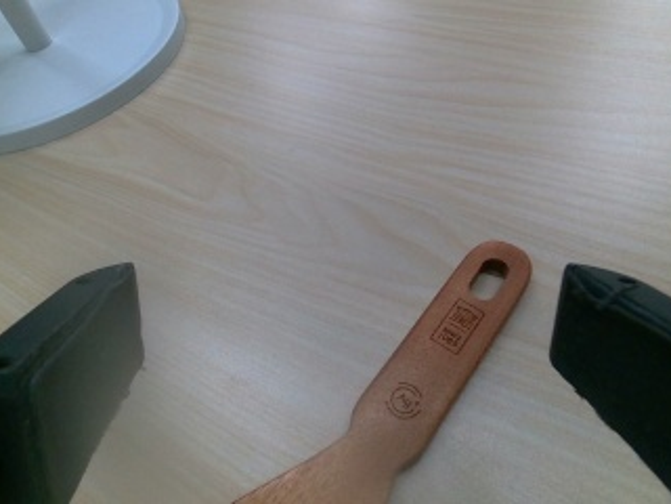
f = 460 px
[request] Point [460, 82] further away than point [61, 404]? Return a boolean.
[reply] True
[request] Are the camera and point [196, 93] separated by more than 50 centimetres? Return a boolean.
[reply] False
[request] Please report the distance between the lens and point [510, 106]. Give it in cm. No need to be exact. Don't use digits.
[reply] Twenty-four centimetres
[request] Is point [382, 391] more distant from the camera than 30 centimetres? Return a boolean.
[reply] False
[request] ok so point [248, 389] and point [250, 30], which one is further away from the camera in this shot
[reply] Point [250, 30]
